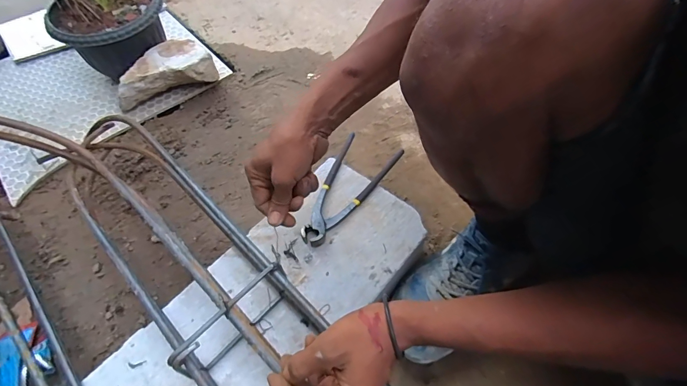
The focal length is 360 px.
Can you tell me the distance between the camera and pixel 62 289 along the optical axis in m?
0.554

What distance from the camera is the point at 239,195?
2.126ft

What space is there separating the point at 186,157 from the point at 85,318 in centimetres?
31.0

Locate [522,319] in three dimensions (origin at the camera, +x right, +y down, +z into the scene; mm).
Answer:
(145, 103, 296)

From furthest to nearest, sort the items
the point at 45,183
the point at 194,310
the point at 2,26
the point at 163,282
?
the point at 2,26
the point at 45,183
the point at 163,282
the point at 194,310

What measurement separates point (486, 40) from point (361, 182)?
0.395 m

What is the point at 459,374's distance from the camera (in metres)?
0.477

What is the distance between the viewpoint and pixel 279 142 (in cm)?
37.2

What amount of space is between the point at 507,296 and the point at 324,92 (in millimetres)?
264

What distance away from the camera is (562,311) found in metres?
0.293

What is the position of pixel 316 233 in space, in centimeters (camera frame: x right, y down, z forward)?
(-3.7, 5.5, 49.5)

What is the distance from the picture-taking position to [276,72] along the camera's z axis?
83.0 centimetres

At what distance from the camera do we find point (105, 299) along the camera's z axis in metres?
0.543

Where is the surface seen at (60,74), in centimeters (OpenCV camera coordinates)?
(-63.7, -26.6, 81.9)

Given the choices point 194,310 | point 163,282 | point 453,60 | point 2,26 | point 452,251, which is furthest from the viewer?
point 2,26

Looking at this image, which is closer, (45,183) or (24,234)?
(24,234)

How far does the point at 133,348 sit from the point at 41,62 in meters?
0.773

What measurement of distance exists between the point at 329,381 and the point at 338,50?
74.7 centimetres

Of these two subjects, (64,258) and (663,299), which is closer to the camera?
(663,299)

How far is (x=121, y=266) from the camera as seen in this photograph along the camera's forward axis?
0.423 m

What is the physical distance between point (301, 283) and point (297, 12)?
2.578 feet

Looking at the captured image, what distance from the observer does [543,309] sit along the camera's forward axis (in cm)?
30.0
